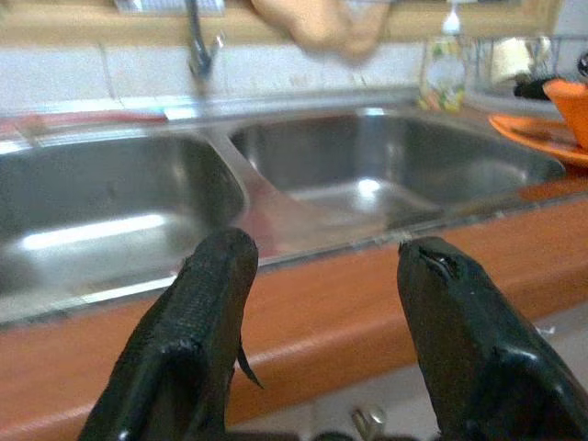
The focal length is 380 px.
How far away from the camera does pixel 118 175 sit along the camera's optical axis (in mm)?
533

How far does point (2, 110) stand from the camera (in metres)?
0.547

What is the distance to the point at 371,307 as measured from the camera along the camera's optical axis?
189 mm

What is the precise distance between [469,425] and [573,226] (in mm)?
277

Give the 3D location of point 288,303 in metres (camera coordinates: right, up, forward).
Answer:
(-0.005, -0.042, 0.190)

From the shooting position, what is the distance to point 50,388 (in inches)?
5.51

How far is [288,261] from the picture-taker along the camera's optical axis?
22.7 centimetres

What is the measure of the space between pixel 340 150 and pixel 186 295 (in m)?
0.611

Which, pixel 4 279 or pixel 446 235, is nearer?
pixel 446 235

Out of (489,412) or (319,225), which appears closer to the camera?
(489,412)

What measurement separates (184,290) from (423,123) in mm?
615

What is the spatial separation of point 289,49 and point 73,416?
64.7 cm

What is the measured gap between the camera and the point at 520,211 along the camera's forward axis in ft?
0.978

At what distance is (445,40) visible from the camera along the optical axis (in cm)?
62.0

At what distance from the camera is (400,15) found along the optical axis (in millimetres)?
717

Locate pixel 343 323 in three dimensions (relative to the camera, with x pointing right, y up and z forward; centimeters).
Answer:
(2.2, -4.9, 17.8)

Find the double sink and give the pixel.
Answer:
(275, 185)

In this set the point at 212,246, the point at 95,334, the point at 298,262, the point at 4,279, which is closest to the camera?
the point at 212,246
